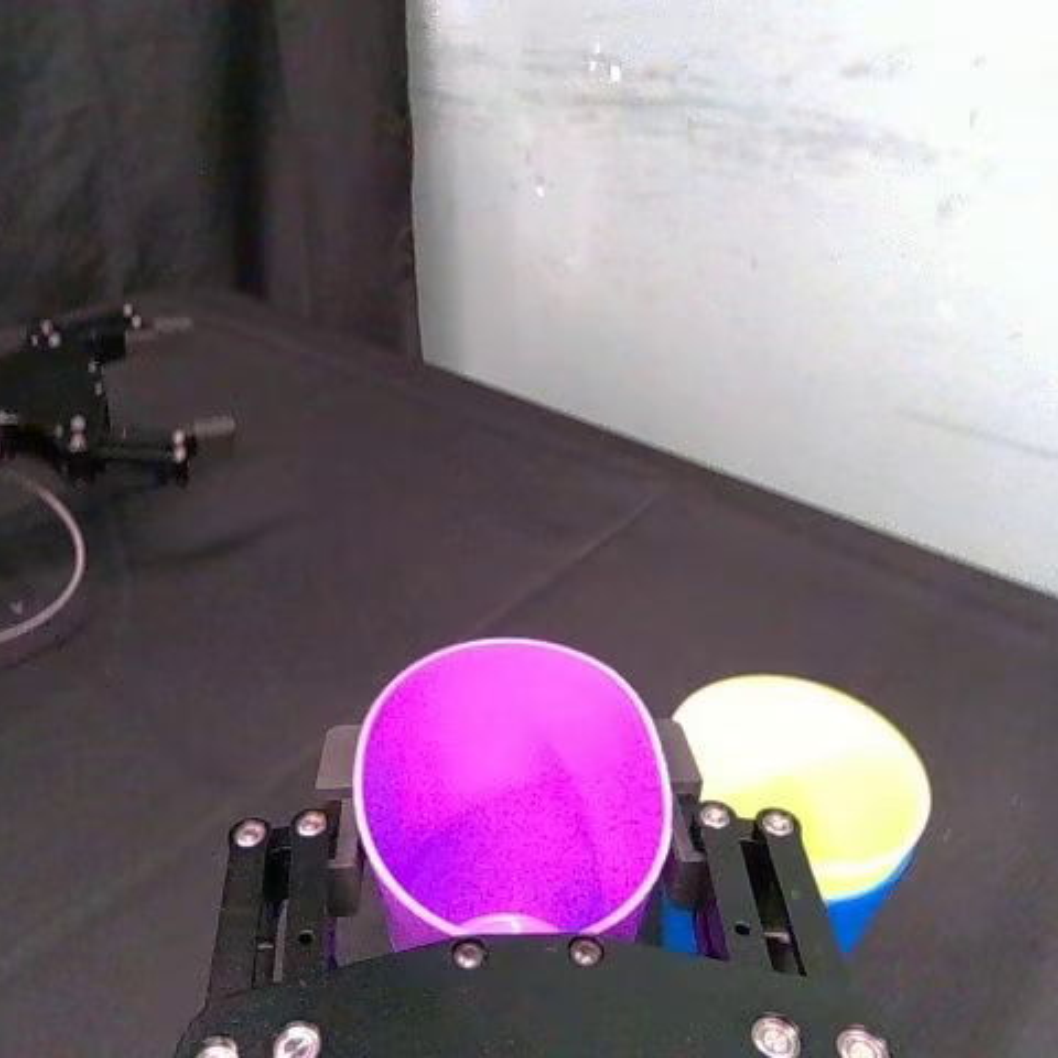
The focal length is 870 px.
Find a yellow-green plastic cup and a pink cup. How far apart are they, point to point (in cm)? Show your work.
Yellow-green plastic cup: at (805, 770), depth ≈ 22.6 cm
Pink cup: at (508, 770), depth ≈ 18.9 cm
Difference in the image plane ≈ 8.1 cm
Depth difference = 22.6 − 18.9 = 3.7 cm
Total distance = √(difference in the image plane² + depth difference²) = √(8.1² + 3.7²) = 8.9 cm
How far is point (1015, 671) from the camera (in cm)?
37.7
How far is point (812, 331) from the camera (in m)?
0.722
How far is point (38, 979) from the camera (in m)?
0.273
